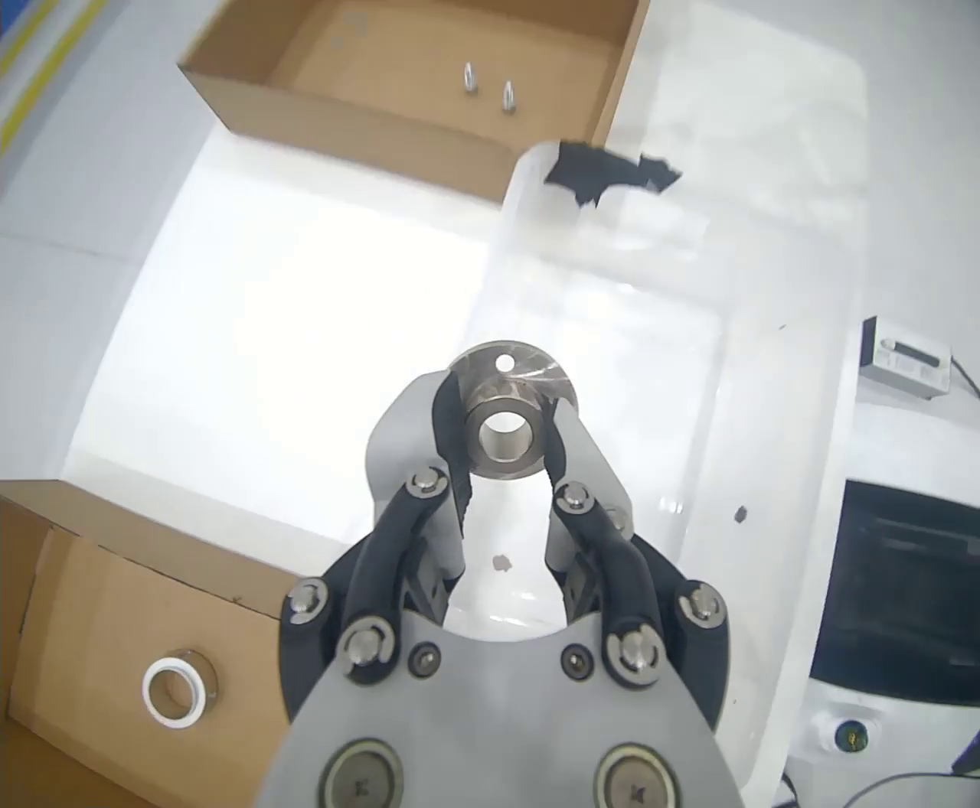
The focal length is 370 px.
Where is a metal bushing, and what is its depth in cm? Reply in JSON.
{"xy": [501, 377], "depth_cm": 13.6}
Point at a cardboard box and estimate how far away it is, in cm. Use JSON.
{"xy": [352, 79], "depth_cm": 31.5}
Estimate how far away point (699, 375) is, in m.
0.280
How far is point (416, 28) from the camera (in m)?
0.329
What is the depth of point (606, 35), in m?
0.317
